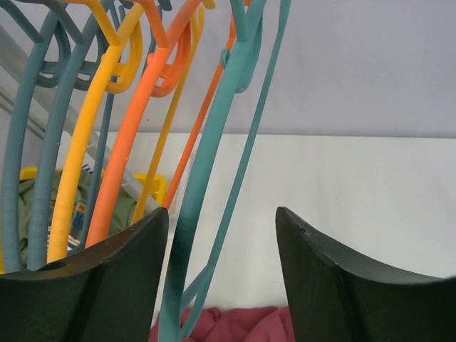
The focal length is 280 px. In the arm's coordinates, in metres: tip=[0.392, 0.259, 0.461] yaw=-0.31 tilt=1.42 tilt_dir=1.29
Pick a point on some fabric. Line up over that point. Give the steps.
Fabric: at (261, 324)
Spot straight below the gripper: (253, 304)
Offset right in the image ≈ 0.014 m
Offset up in the image ≈ -0.037 m
Image right, in the arm's axes = (cos(yaw), sin(yaw)) = (cos(-0.31), sin(-0.31)) = (0.952, -0.305)
Image up, in the arm's axes = (-sin(yaw), cos(yaw)) = (0.305, 0.952)
Move = offset right × image right + offset up × image up = 0.014 × (0.952, -0.305) + (-0.037) × (0.305, 0.952) = (0.002, -0.039) m
New position = tip + move = (0.392, 0.259) + (0.002, -0.039) = (0.394, 0.220) m
Distance to move = √(0.002² + (-0.039)²) = 0.039 m
Lined up before moving (within 0.02 m)? 0.039 ≥ 0.02, so no
